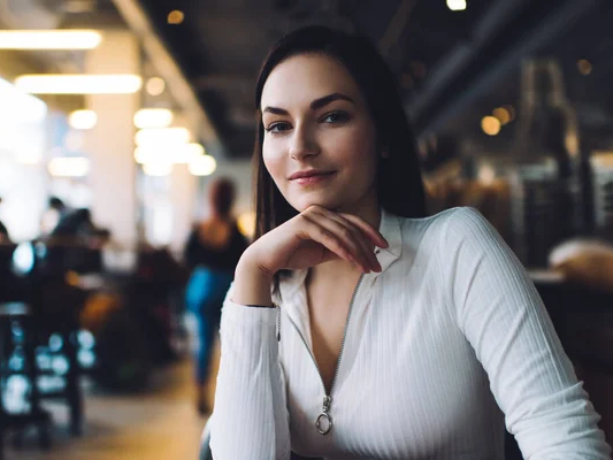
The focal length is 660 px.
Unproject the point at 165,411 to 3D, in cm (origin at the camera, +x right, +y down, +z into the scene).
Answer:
(-102, 131, 477)

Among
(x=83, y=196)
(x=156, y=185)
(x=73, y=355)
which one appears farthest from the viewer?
(x=156, y=185)

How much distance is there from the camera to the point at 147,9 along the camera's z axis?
6573 mm

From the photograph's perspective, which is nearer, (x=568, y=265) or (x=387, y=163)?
(x=387, y=163)

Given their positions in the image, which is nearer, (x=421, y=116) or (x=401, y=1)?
(x=401, y=1)

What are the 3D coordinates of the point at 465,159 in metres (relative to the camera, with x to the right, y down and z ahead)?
(2.29, -1.02, 9.46)

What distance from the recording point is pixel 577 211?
19.0ft

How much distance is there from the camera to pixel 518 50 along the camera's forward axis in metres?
6.53

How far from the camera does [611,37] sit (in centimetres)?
508

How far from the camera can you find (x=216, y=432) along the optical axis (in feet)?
3.49

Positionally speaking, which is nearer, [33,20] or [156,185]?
[33,20]

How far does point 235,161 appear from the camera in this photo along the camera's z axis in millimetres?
19275

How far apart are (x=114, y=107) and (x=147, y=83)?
2775mm

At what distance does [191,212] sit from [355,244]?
14939 mm

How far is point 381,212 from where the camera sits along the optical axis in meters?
1.18

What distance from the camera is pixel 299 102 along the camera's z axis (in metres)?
1.04

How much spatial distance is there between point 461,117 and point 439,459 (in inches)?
352

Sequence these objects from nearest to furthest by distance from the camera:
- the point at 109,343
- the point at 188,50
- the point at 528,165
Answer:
1. the point at 109,343
2. the point at 528,165
3. the point at 188,50

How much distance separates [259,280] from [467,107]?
28.0ft

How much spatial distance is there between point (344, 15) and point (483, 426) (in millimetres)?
4273

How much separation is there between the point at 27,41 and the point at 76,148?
27.1ft

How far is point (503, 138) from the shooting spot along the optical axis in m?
8.32

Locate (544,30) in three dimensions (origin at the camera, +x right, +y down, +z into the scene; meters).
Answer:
(2.09, -1.75, 5.75)
